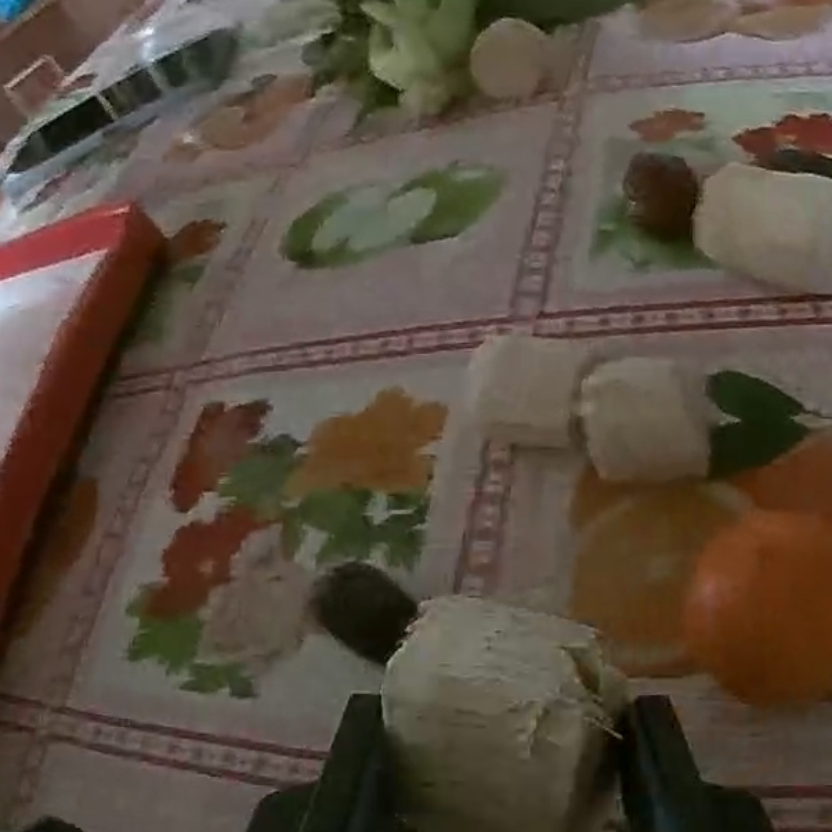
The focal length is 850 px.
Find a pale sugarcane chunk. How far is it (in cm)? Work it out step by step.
Pixel: (500, 755)
Endpoints: (383, 706), (603, 761)
Size in the image = √((603 − 383)² + (761 − 706)²) = 227 px
Physical size ≈ 3.0 cm
Depth = focal length × physical size ÷ size in the image = 850 × 3.0 ÷ 227 = 11.2 cm
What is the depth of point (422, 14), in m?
0.30
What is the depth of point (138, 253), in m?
0.30
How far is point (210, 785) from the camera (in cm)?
18.1
